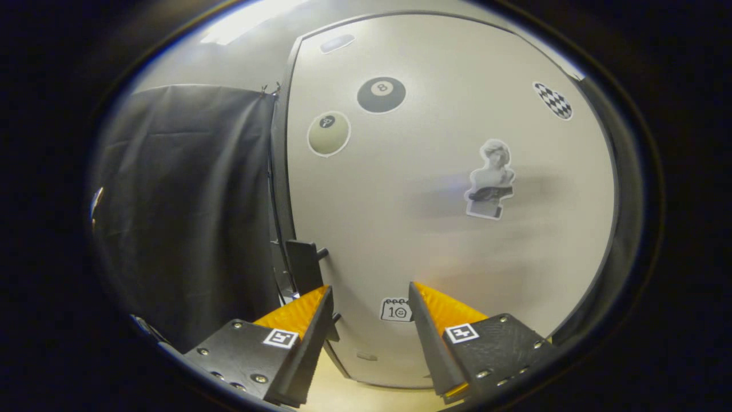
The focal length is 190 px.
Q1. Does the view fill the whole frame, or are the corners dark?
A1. The corners are dark

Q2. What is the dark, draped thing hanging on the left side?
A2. A black curtain or cloth

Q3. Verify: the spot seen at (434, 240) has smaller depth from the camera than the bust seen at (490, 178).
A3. No

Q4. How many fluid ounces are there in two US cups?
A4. There are 16 US fluid ounces in two US cups.

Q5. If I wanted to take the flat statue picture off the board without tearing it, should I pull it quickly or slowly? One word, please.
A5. Slowly

